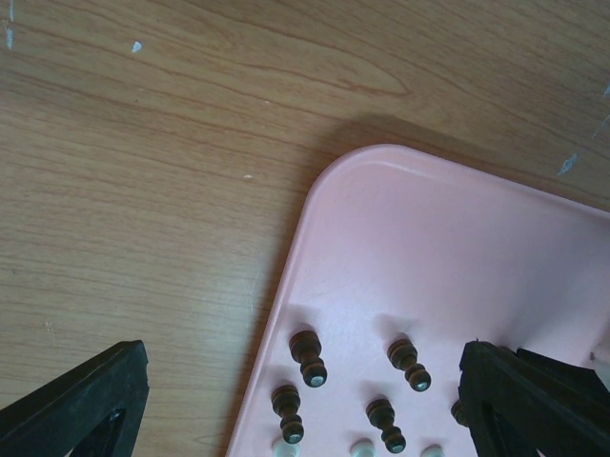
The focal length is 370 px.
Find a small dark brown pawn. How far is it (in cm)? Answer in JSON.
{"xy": [401, 352], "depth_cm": 19.9}
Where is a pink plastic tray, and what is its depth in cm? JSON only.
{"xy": [426, 248], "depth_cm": 18.7}
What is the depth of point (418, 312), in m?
0.200
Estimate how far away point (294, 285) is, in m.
0.178
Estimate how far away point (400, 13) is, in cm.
14.8
